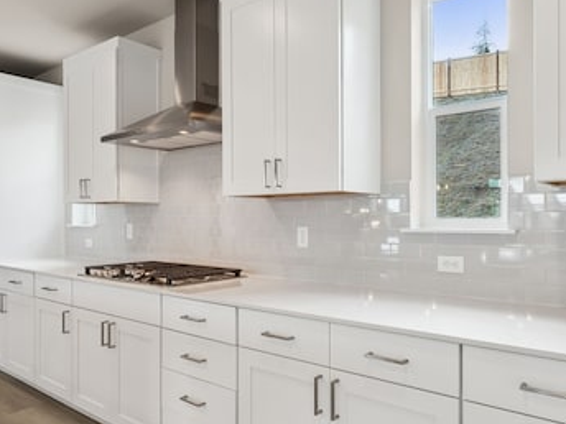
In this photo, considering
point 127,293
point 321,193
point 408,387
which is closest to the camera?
point 408,387

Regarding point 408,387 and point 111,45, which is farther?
point 111,45

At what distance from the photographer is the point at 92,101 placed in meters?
3.69

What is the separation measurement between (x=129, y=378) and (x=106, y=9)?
247cm

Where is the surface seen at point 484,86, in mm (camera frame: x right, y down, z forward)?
(922, -572, 2085)

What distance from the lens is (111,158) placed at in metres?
3.53

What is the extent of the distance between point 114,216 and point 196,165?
1.16 m

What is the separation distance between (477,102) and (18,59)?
166 inches

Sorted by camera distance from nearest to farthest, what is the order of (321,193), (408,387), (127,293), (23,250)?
(408,387), (321,193), (127,293), (23,250)

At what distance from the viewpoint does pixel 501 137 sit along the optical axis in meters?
2.02

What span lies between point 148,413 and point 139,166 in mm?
1768

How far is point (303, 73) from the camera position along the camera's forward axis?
2259mm

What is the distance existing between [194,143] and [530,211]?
2210 millimetres

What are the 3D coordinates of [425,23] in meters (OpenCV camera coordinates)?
(0.70, -0.92, 2.28)

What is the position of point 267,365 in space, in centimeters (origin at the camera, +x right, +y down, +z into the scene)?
(-5, 62, 191)

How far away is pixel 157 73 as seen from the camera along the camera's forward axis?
3.69 meters

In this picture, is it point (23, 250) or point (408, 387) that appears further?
point (23, 250)

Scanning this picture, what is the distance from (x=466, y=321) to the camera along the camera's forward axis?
1547 millimetres

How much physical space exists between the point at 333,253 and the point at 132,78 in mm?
2061

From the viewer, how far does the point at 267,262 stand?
2855mm

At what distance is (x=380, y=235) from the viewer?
230 centimetres

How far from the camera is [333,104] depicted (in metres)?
2.15

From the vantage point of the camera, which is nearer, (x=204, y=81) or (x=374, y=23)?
(x=374, y=23)
